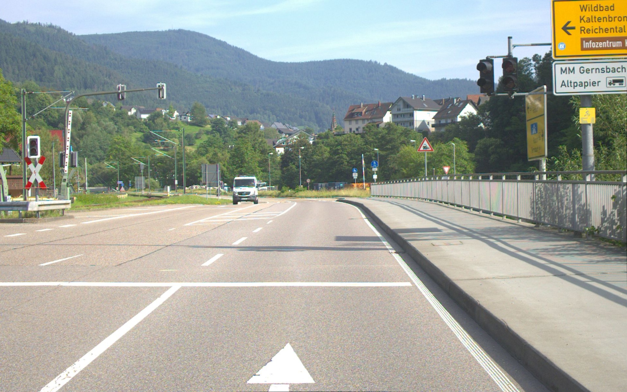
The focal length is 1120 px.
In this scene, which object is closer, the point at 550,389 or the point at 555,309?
the point at 550,389

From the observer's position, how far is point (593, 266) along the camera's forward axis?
49.7ft

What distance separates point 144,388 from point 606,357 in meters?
3.43

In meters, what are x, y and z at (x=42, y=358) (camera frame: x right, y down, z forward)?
(-2.24, 1.38, 9.35)

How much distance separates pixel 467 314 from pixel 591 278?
241 cm

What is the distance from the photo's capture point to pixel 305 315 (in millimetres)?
12367

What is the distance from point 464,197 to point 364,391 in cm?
3329

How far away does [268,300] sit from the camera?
13.7m

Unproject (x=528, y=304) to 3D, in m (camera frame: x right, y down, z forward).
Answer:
(2.25, 1.16, 11.57)

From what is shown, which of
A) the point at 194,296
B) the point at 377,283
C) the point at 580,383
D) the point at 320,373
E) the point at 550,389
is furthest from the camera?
the point at 377,283

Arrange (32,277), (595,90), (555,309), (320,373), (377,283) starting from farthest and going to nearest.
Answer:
(595,90) > (32,277) > (377,283) > (555,309) > (320,373)

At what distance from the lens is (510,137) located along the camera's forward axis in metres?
20.6

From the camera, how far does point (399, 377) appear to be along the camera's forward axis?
8.56 m

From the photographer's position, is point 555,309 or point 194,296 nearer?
point 555,309

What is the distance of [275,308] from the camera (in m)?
13.0

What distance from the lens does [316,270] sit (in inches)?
705

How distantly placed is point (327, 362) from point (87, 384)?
79.4 inches

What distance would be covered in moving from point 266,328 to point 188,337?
3.07ft

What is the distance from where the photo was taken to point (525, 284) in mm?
13427

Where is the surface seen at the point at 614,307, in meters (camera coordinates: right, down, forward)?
(2.99, 1.13, 11.03)

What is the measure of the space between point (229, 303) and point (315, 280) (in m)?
3.11

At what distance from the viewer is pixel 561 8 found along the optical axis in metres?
20.3

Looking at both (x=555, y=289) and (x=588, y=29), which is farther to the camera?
(x=588, y=29)
